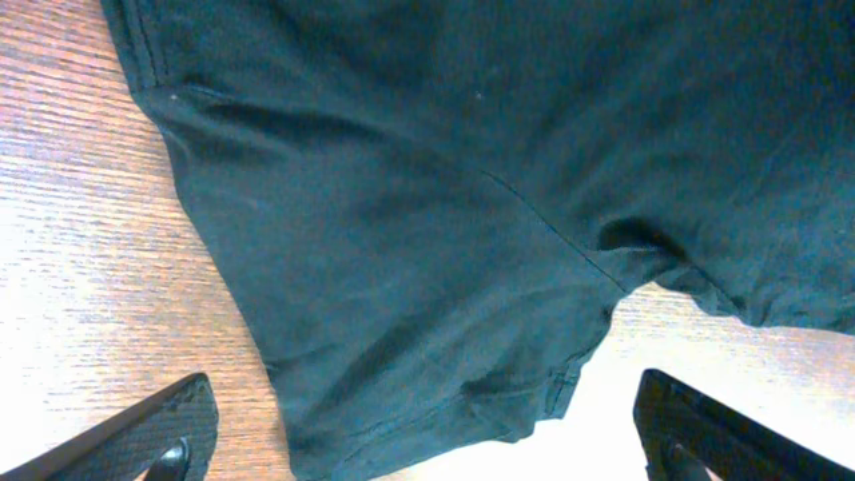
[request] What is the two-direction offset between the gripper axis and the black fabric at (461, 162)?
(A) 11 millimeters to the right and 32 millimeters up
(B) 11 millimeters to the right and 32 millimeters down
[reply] A
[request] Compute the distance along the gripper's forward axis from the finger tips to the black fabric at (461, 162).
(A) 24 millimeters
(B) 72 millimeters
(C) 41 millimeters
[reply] B
